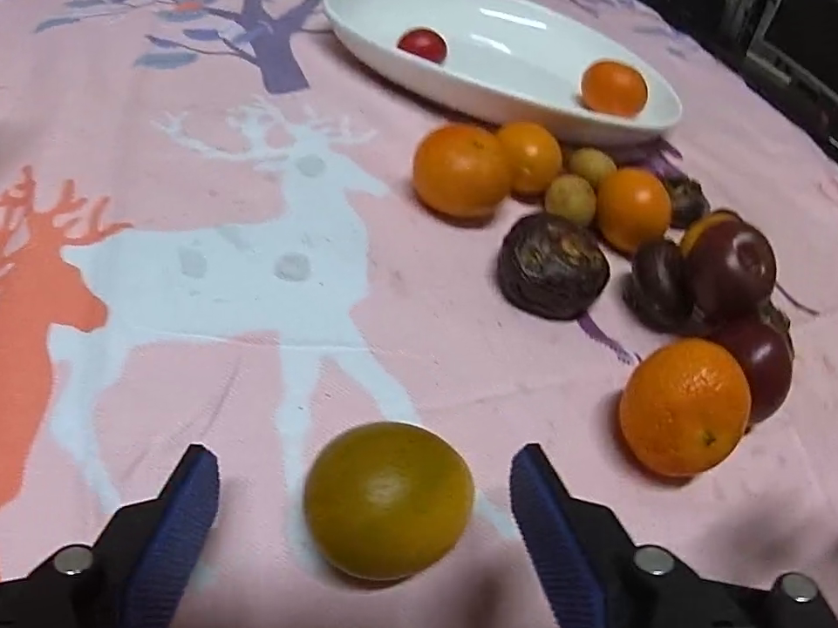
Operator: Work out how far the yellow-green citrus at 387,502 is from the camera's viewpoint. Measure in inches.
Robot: 4 in
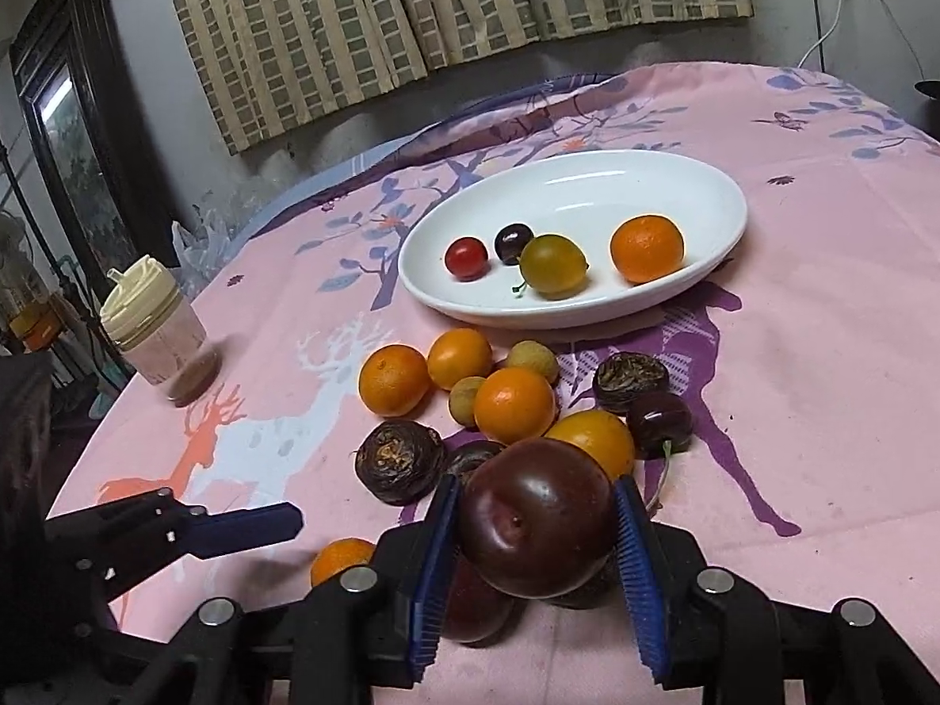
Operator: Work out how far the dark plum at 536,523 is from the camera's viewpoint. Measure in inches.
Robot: 4 in
